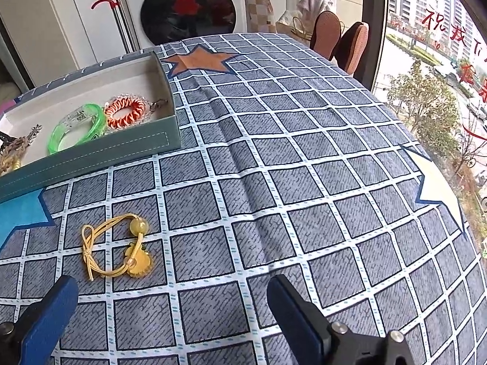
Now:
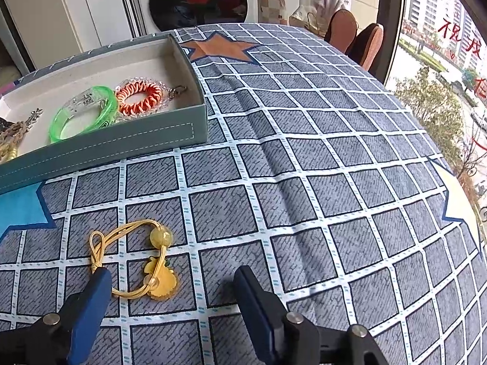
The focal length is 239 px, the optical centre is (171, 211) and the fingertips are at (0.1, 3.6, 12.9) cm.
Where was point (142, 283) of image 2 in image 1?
[123, 263]
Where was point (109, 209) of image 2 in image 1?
[98, 207]
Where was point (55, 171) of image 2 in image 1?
[53, 178]
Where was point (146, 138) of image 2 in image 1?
[128, 147]
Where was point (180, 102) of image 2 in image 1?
[161, 114]
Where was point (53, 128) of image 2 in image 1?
[51, 141]
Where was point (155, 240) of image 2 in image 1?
[133, 229]
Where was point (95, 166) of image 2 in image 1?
[88, 173]
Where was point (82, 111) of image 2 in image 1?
[76, 126]
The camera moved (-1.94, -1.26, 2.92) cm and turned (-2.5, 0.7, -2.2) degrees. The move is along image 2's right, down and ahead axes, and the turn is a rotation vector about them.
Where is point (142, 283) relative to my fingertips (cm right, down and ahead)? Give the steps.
Same point in image 1: (123, 263)
Lens distortion: small
With the camera's turn undone = (123, 263) rotated by (2.5, -0.7, 2.2) degrees = (119, 250)
Shift in y = 250 − 283 = -33 px
Pixels from centre = 250 − 211 = 39 px
Depth = (focal length × move down − pixels from centre × move ahead) ÷ shift = (239 × (-1.26) − 39 × 2.92) ÷ (-33) = (-301.14 − 113.88) ÷ (-33) = -415.02 ÷ (-33) = 12.6 cm
Right of the camera = (x − centre x) × depth ÷ focal length = (142 − 171) × 12.6 ÷ 239 = -1.5 cm
Down from the camera = (y − centre y) × depth ÷ focal length = (283 − 211) × 12.6 ÷ 239 = 3.8 cm
From the fingertips = (right, down, depth) − fingertips = (-1.5, 3.8, 12.6) − (0.1, 3.6, 12.9) = (-1.6, 0.2, -0.3) cm
Would closing now pinch that exact spot? yes
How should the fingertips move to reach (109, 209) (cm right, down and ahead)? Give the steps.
Same point in image 1: (98, 207)
Lens distortion: small
With the camera's turn undone = (98, 207) rotated by (2.5, -0.7, 2.2) degrees = (95, 194)
Shift in y = 194 − 209 = -15 px
Pixels from centre = 194 − 211 = -17 px
Depth = (focal length × move down − pixels from centre × move ahead) ÷ shift = (239 × (-1.26) − (-17) × 2.92) ÷ (-15) = (-301.14 − (-49.64)) ÷ (-15) = -251.5 ÷ (-15) = 16.8 cm
Right of the camera = (x − centre x) × depth ÷ focal length = (109 − 171) × 16.8 ÷ 239 = -4.4 cm
Down from the camera = (y − centre y) × depth ÷ focal length = (209 − 211) × 16.8 ÷ 239 = -0.1 cm
From the fingertips = (right, down, depth) − fingertips = (-4.4, -0.1, 16.8) − (0.1, 3.6, 12.9) = (-4.5, -3.7, 3.9) cm
Would closing now pinch that exact spot? no
